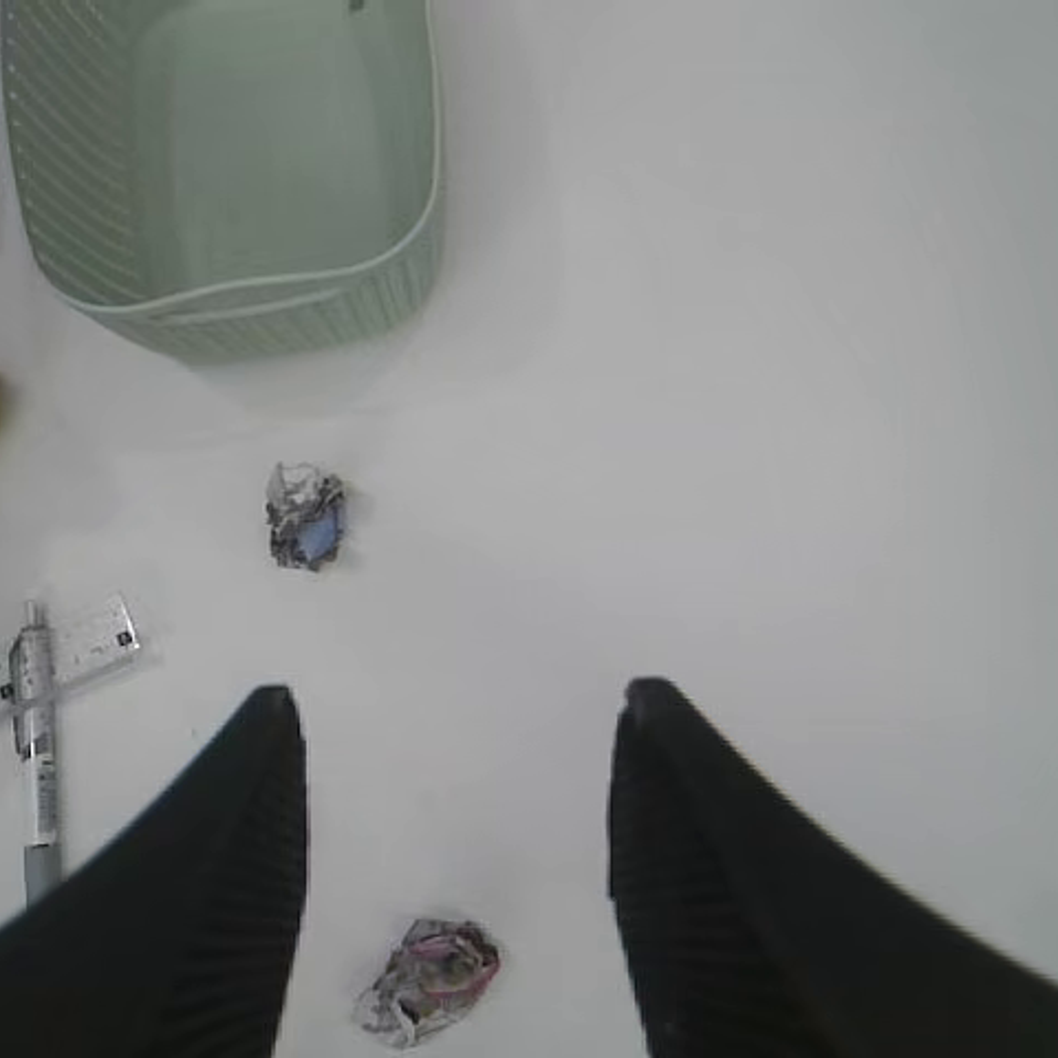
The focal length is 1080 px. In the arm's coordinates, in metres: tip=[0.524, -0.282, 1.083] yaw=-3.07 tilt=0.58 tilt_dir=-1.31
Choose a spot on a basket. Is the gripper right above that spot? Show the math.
Basket: at (225, 298)
Spot straight below the gripper: (528, 663)
Offset right in the picture: about -0.099 m
Offset up in the picture: about 0.124 m
Picture right, in the arm's axes = (cos(yaw), sin(yaw)) = (cos(-3.07), sin(-3.07)) = (-0.997, -0.072)
Picture up, in the arm's axes = (-sin(yaw), cos(yaw)) = (0.072, -0.997)
Move = offset right * picture right + offset up * picture up = -0.099 * (-0.997, -0.072) + 0.124 * (0.072, -0.997) = (0.108, -0.117) m
New position = tip + move = (0.524, -0.282) + (0.108, -0.117) = (0.632, -0.399) m
Length of the move = sqrt(0.108^2 + (-0.117)^2) = 0.159 m
Lined up (within 0.02 m)? 0.159 >= 0.02, so no
